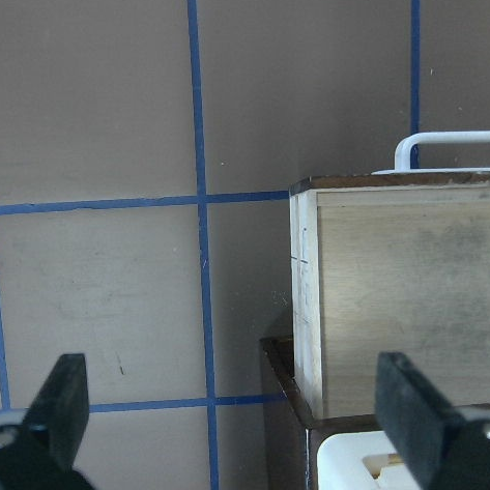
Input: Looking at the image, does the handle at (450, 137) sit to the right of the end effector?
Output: yes
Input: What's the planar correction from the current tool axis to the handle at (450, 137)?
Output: 186 mm right; 72 mm up
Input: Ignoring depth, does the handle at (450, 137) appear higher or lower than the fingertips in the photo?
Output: higher
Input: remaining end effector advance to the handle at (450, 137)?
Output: 254 mm
